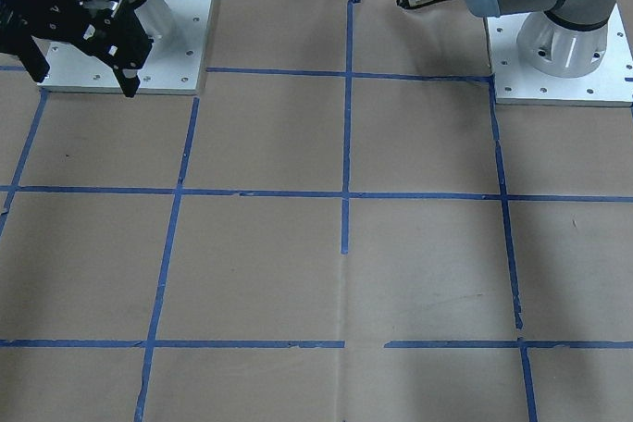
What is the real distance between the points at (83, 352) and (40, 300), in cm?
10.4
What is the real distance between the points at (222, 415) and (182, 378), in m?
0.073
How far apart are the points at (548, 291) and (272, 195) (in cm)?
42.5
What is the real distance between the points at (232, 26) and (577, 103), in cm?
61.6
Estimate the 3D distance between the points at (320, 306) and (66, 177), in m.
0.437
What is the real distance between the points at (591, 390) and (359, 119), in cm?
53.8
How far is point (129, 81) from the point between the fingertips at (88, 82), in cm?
5.7
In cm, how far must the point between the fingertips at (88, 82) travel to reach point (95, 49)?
7.7
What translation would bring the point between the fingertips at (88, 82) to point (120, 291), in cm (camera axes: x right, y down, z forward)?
-7.7, 21.8, 25.4
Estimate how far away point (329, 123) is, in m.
1.037
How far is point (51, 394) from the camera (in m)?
0.803
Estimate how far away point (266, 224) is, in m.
0.941
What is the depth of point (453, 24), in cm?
115.6
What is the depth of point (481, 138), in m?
1.038
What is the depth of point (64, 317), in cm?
85.5
